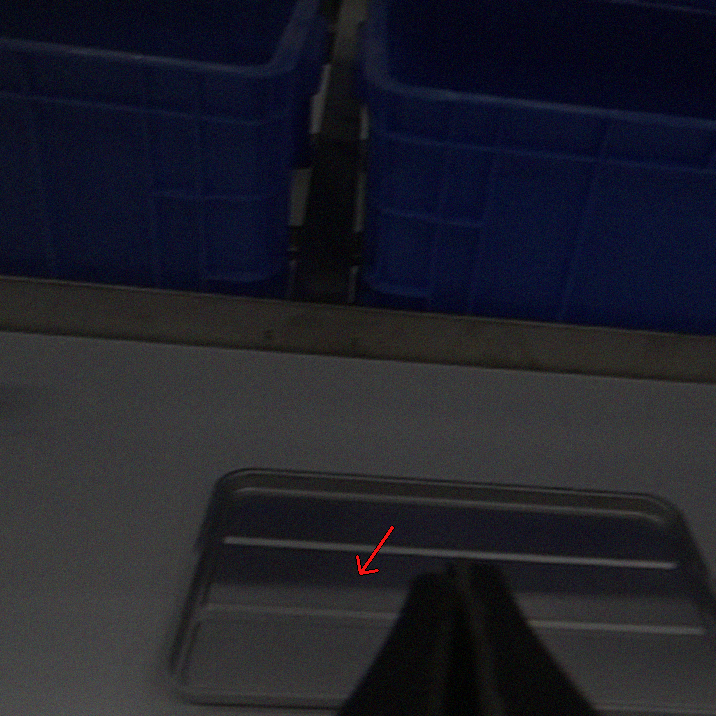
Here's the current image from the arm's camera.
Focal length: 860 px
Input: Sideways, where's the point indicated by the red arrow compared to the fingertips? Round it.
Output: 0.04 meters to the left
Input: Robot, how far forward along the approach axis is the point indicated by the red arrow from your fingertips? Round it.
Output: about 0.24 meters
